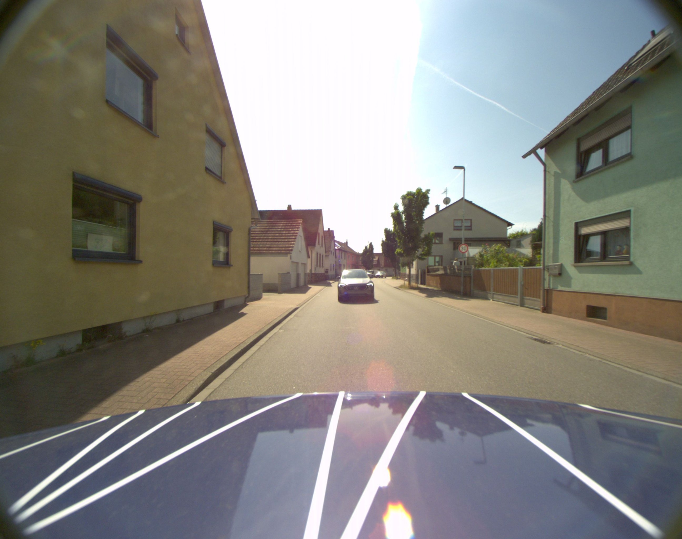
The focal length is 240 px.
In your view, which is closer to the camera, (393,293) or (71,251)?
(71,251)

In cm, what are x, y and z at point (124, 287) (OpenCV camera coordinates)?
(-422, 30, 463)

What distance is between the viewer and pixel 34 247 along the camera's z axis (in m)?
3.47

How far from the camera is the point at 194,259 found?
21.7 feet

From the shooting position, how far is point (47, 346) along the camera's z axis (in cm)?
347

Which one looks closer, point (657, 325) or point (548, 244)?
point (657, 325)

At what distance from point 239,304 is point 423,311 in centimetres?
743

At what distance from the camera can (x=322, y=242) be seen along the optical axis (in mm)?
33284

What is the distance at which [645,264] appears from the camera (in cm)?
562

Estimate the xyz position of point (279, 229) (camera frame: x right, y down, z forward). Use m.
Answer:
(-5.05, -3.39, 19.15)

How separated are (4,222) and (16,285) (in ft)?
2.67

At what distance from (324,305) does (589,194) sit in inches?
392

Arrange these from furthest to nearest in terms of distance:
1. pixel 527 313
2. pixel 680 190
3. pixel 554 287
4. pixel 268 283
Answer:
1. pixel 268 283
2. pixel 527 313
3. pixel 554 287
4. pixel 680 190

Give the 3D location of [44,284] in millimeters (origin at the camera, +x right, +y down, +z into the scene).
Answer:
(-4277, 172, 3435)

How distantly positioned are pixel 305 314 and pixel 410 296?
9.42 m

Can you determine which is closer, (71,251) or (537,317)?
(71,251)

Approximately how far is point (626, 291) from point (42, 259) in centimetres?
1188

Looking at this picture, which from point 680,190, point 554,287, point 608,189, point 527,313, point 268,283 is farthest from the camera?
point 268,283

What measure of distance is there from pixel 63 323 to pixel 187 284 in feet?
9.08

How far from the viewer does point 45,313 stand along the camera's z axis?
3.46m

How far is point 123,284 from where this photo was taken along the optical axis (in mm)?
4612

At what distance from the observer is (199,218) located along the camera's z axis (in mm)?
6818

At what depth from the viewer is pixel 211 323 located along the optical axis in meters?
6.84
